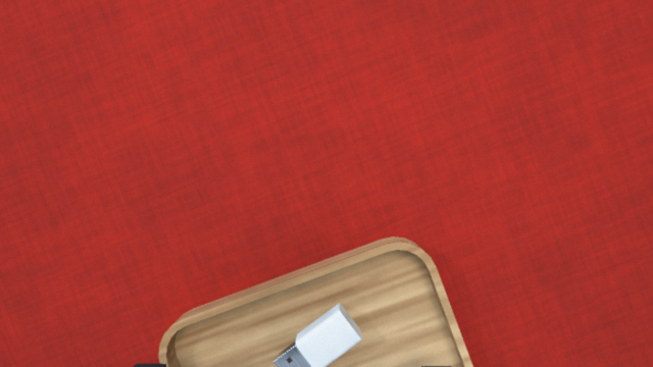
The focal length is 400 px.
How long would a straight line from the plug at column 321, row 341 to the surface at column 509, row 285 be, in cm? I'd say 8.0 cm.
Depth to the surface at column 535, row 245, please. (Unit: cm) 16.2 cm.
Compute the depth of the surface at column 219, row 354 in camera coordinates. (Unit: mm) Depth: 164 mm.
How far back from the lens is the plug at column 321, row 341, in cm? Roughly 15.2 cm from the viewpoint.
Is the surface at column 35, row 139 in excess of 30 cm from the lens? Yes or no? No
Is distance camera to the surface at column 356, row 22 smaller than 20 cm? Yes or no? Yes
